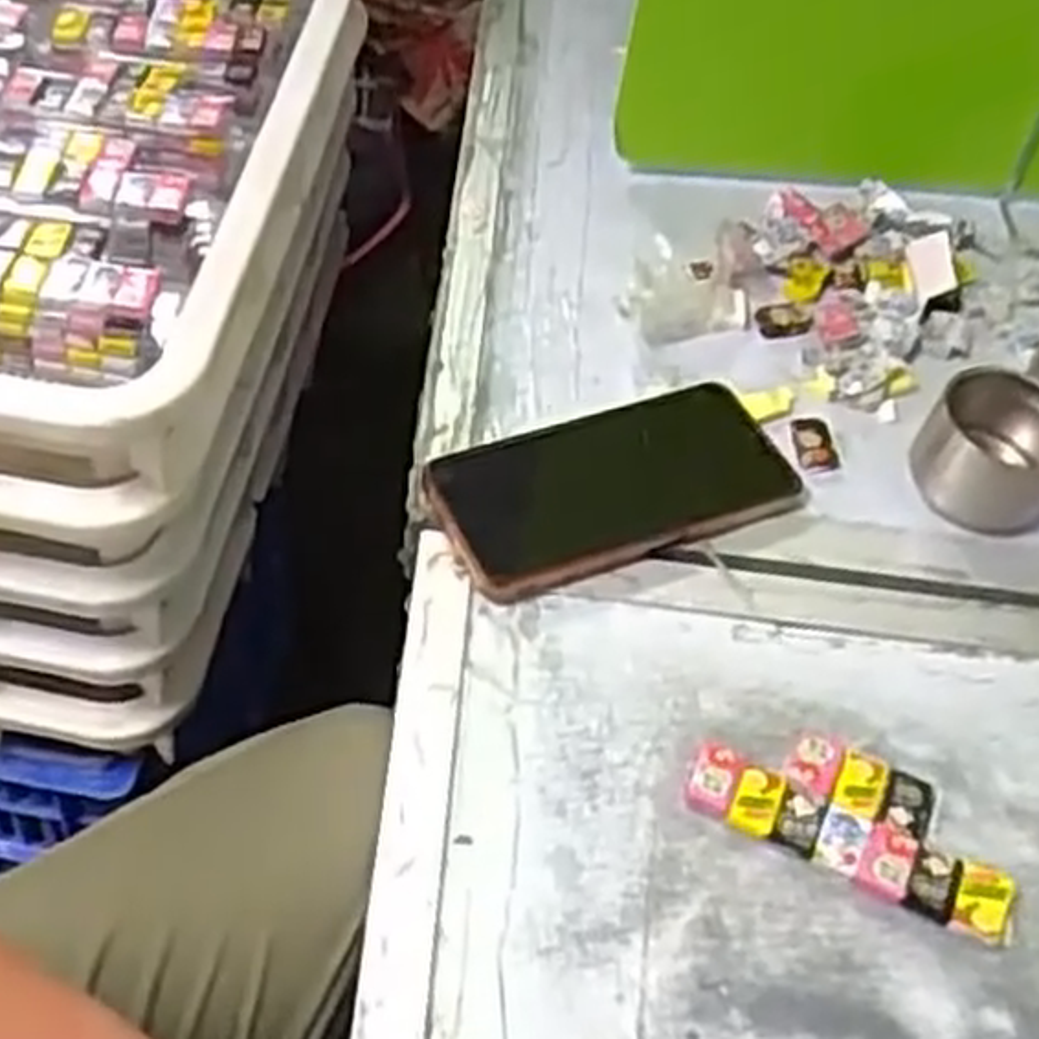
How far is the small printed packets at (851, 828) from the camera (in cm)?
52.0
